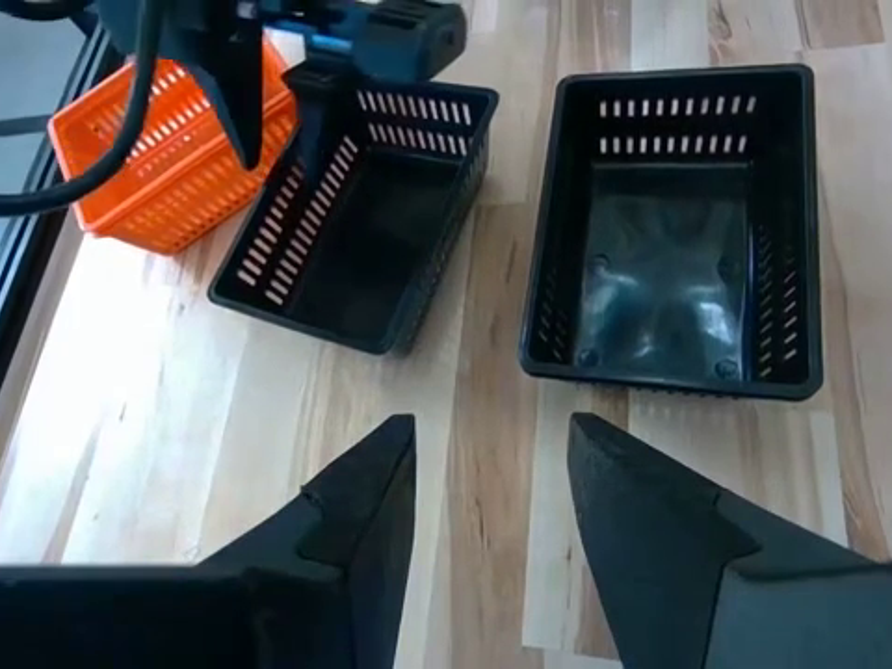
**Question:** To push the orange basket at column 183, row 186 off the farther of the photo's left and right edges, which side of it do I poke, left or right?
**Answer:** left

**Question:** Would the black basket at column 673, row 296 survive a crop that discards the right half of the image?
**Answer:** no

